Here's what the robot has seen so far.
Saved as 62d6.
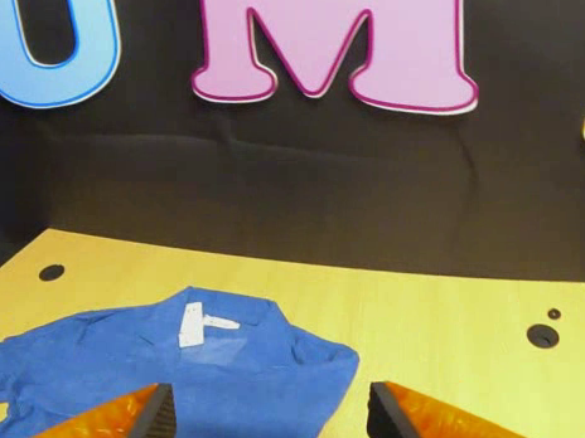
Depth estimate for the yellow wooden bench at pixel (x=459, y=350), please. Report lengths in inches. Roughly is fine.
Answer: 20in
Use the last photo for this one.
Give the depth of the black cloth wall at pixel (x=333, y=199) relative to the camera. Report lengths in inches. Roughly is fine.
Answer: 23in
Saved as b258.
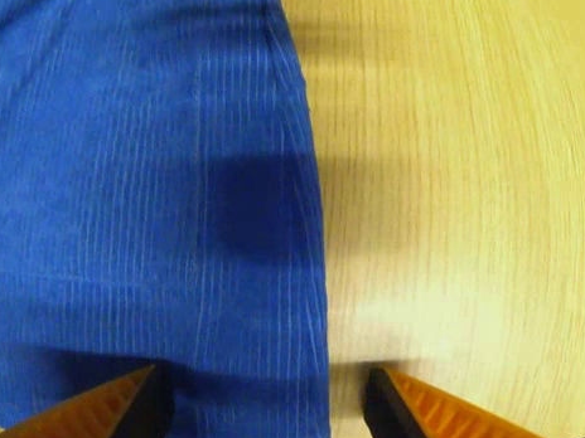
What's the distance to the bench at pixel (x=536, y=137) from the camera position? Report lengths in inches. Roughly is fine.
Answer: 6in
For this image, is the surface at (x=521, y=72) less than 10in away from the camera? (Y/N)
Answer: Y
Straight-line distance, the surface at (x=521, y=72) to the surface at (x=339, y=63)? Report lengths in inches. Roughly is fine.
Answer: 4in
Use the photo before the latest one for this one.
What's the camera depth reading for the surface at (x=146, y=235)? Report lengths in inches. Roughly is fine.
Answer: 29in
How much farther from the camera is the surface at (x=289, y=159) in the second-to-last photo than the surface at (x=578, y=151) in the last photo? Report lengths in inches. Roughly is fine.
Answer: 16in
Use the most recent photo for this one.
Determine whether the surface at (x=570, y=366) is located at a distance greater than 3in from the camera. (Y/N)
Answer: Y
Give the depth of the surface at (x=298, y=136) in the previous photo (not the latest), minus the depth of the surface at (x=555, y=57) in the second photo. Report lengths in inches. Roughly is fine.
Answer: 14in
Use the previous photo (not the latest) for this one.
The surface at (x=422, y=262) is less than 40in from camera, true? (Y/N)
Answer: Y
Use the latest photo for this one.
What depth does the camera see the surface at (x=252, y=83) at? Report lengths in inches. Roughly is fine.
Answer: 6in
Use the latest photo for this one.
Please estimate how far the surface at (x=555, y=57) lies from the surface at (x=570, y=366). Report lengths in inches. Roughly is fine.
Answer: 7in
